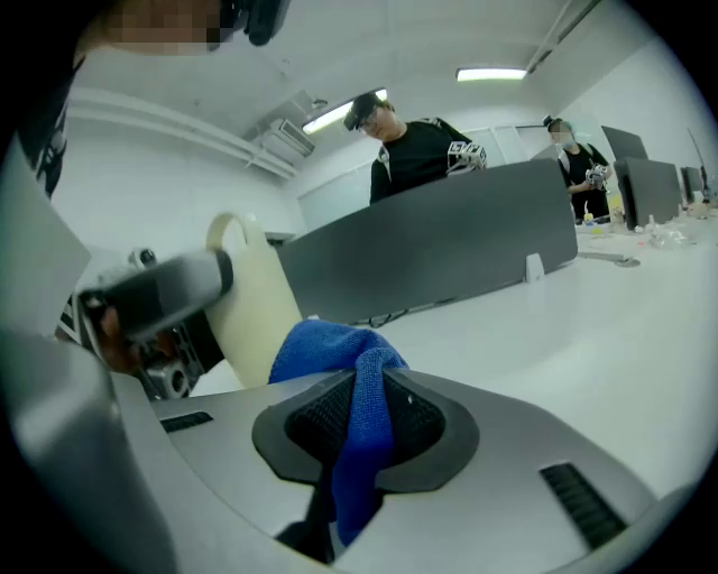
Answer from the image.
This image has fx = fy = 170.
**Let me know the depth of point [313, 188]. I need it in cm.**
253.8

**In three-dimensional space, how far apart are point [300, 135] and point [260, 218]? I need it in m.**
1.393

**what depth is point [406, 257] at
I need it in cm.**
35.5

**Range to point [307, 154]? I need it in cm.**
235.5

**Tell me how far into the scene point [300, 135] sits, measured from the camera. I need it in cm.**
192.9

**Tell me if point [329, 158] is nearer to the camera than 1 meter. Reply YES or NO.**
NO

